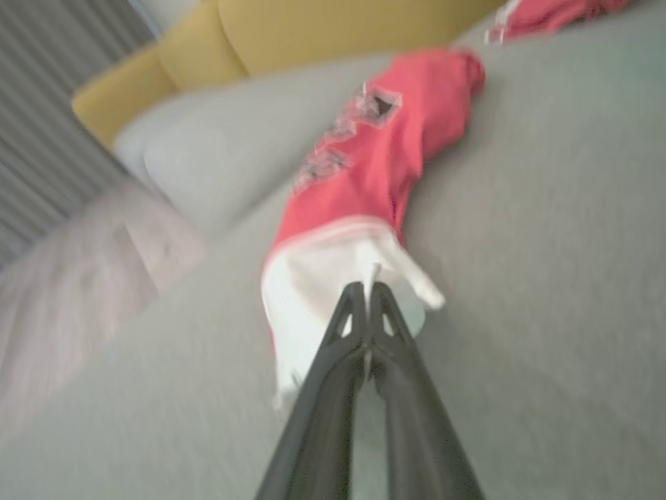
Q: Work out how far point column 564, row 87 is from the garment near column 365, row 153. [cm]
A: 18.9 cm
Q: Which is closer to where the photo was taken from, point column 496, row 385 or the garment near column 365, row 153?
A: Point column 496, row 385
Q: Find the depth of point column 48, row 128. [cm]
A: 283.6 cm
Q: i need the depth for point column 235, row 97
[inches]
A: 43.4 in
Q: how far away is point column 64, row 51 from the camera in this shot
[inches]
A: 108.9 in
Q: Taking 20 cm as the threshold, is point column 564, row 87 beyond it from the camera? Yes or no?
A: Yes
